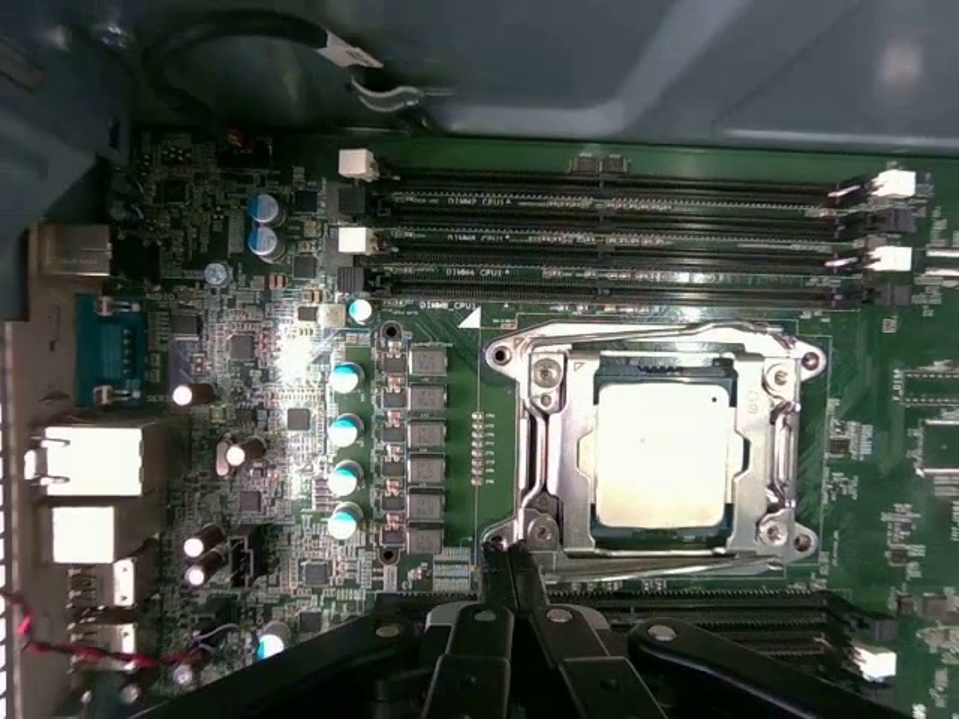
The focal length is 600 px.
Q: How wide is the cpu at [660, 454], for grasping purposes (centimetres)? Reply in plain English.
A: The real-world width of the cpu at [660, 454] is close to 4.2 cm.
Q: How far does the camera sit from the motherboard at [301, 376] (centimetres)? Reply in plain English.
A: The distance between the camera and the motherboard at [301, 376] comes out to 17.5 cm.
Q: what depth is the cpu at [660, 454] at
(in centimetres) Reply in plain English.
A: In camera coordinates, the cpu at [660, 454] has a depth of 17.3 cm.
